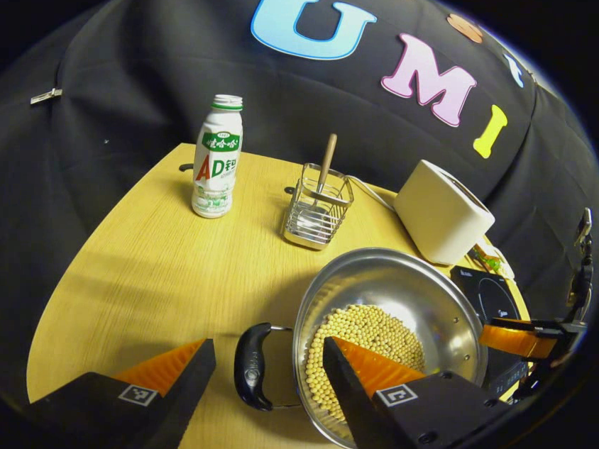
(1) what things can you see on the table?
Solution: there's a white bottle, a wire basket with a handle, a white toaster, a black cooktop and a metal pan of yellowish beans.
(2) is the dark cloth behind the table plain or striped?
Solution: plain
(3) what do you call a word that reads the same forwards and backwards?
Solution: a palindrome
(4) What's the range from the camera to the tabletop at pixel (149, 277)?
Solution: Maybe 8.0 inches.
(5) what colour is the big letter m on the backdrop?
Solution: the letter m is pink.
